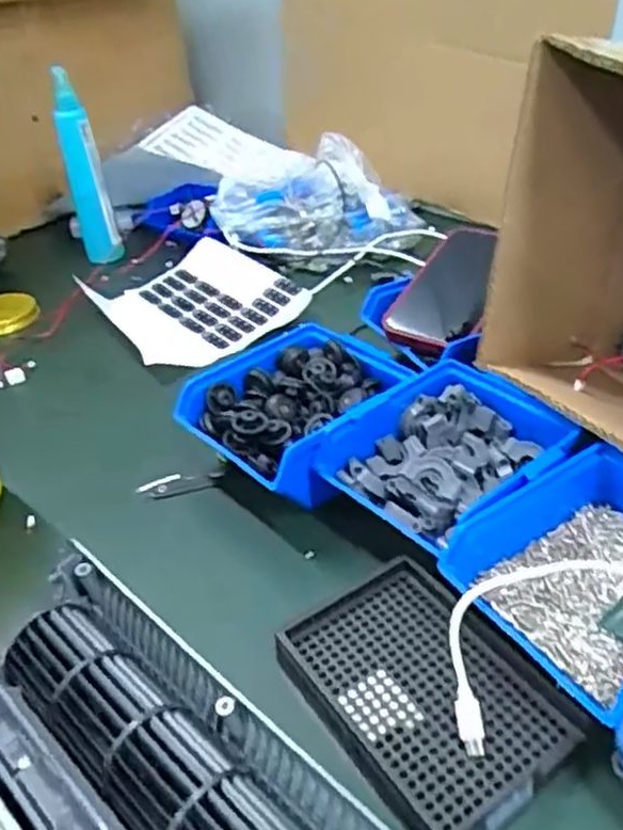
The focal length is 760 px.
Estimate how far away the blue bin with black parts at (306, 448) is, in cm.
53.5
